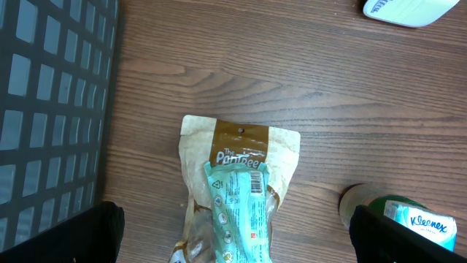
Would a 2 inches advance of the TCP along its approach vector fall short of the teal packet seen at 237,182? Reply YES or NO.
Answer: YES
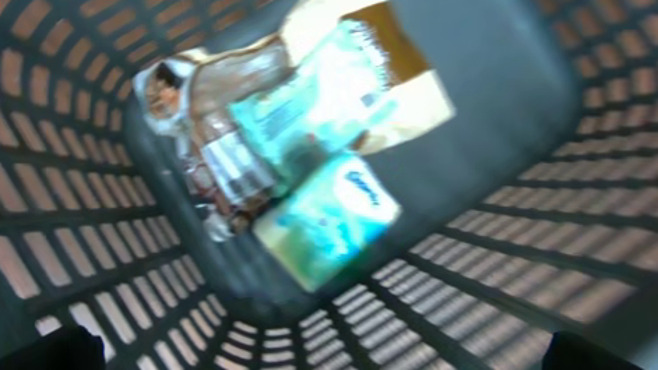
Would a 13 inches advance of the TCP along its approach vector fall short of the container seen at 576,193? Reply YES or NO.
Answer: NO
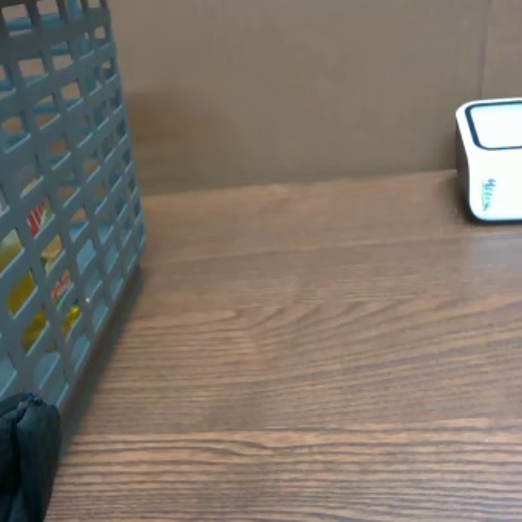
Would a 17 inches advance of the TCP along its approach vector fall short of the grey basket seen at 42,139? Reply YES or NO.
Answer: NO
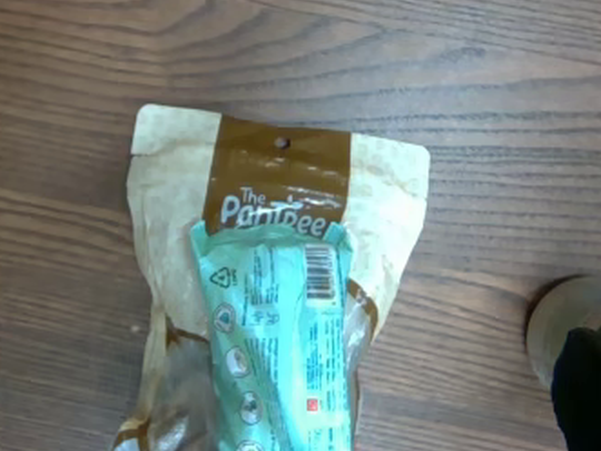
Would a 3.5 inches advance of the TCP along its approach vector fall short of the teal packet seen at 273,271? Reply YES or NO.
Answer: YES
